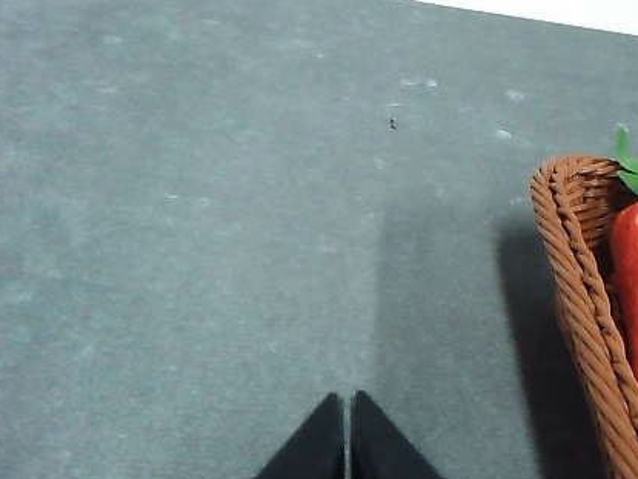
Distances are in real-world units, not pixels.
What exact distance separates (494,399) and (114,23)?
1.414 feet

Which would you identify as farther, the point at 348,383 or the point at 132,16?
the point at 132,16

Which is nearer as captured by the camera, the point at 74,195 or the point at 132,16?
the point at 74,195

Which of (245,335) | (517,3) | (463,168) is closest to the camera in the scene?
(245,335)

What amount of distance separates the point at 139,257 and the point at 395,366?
0.428 ft

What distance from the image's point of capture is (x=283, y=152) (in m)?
0.427

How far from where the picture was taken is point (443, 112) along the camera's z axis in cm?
50.1

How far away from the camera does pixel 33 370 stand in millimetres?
270

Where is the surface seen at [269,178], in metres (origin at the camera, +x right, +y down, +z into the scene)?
(-0.028, -0.035, 0.400)

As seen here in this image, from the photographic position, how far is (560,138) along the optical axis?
487mm

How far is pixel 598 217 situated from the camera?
32.2cm

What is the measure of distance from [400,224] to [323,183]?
55 millimetres

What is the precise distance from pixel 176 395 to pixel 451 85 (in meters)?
0.366

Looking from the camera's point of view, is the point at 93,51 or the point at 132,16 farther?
the point at 132,16

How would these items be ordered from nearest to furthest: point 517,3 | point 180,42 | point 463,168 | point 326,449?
1. point 326,449
2. point 463,168
3. point 180,42
4. point 517,3

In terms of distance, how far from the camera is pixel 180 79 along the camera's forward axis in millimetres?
492

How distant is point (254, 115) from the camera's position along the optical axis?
0.461m

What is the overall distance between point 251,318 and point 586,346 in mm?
144

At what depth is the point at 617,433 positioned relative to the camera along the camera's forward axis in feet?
0.633

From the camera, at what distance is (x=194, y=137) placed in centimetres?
42.8

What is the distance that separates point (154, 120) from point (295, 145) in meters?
0.088

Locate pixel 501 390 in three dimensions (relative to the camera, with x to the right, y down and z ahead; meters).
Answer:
(0.076, 0.063, 0.287)

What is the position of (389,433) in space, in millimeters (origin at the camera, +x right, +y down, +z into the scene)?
(11, 30, 109)
